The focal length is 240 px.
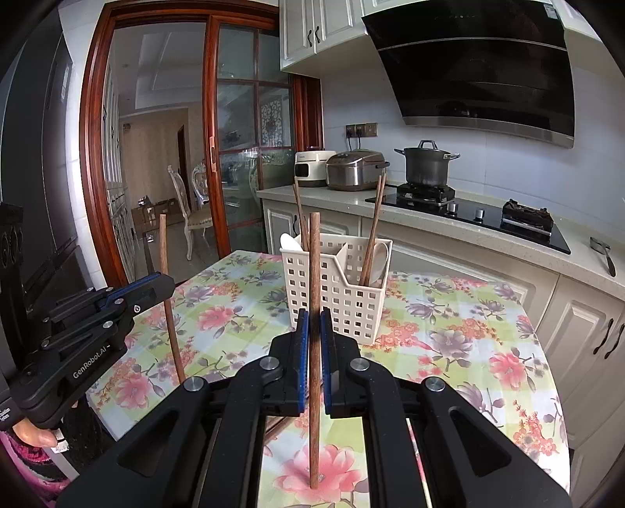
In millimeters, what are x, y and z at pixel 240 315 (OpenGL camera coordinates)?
(-141, -110, -440)

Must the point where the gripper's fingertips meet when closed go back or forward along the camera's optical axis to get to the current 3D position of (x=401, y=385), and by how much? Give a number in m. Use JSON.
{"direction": "back", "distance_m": 0.056}

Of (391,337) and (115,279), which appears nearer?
(391,337)

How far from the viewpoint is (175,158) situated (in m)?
4.778

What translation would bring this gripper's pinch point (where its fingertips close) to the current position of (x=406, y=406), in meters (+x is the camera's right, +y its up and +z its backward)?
(0.030, -0.013, 0.064)

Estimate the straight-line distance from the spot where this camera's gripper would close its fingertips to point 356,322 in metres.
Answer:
0.232

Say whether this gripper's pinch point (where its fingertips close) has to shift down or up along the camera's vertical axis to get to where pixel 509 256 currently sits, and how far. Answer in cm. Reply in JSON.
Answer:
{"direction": "up", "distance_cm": 4.1}

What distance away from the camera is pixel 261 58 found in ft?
4.109

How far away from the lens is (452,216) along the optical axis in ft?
2.229

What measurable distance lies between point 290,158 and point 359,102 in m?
0.683

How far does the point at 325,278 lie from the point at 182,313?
1.060 ft

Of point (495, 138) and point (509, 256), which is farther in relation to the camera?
point (495, 138)

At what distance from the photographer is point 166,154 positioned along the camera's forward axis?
4.588 meters

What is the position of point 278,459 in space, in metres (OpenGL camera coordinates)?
(-0.038, -0.216, -0.190)

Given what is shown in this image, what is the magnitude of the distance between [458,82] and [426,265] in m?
0.826

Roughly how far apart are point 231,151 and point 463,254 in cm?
142.3

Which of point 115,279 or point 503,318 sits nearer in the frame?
point 503,318

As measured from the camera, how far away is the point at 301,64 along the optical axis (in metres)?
1.157

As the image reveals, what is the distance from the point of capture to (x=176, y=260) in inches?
103.34

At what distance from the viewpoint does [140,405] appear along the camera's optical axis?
228 mm

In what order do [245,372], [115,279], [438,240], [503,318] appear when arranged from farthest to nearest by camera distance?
[115,279] > [438,240] > [503,318] > [245,372]

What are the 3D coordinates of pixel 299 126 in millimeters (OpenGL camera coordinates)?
(-107, 981, -1610)

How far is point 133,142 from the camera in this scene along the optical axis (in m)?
3.869

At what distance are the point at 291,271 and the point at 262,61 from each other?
67.82 inches

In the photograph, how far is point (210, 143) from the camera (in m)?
1.238

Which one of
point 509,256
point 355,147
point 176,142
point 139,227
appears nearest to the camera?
point 509,256

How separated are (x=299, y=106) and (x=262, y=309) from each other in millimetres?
1645
